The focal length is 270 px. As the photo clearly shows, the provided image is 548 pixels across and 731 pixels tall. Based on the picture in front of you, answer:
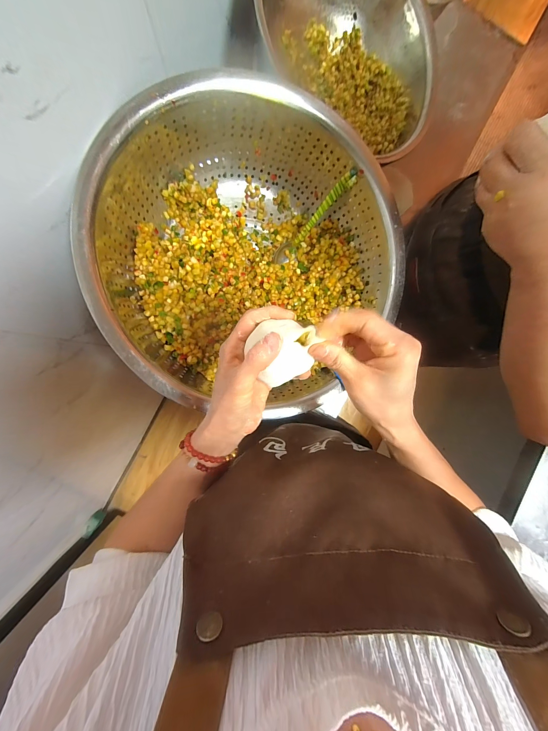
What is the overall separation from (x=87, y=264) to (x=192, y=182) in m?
0.21

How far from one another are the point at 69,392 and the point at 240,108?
1.859 ft

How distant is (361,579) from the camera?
17.0 cm

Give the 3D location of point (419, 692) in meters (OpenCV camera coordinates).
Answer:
(0.073, 0.164, 0.136)

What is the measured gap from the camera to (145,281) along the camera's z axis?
1.336 ft

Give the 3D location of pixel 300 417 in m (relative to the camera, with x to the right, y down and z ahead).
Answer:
(0.043, 0.083, 0.437)

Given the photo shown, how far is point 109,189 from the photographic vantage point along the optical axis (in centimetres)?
33.9

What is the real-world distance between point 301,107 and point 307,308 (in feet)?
0.93

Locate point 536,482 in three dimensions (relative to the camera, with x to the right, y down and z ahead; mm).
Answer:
(639, 285, 661)

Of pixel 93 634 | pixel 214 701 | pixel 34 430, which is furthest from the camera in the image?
pixel 34 430

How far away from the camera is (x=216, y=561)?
184 mm

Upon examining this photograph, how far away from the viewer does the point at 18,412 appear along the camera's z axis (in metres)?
0.43

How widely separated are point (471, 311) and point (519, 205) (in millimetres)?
227

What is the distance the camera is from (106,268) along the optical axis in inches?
13.70

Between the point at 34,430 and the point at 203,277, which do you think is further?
the point at 34,430

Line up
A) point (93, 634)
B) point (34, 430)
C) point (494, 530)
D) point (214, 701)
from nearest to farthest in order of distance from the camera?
1. point (214, 701)
2. point (93, 634)
3. point (494, 530)
4. point (34, 430)

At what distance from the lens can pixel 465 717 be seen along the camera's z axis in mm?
130

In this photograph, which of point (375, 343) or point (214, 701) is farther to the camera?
point (375, 343)

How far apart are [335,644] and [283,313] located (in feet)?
0.72

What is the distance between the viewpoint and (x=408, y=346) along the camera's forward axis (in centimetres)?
19.7

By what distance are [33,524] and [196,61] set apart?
1.02m

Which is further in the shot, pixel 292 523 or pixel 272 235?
pixel 272 235

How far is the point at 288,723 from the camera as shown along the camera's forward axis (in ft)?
0.41
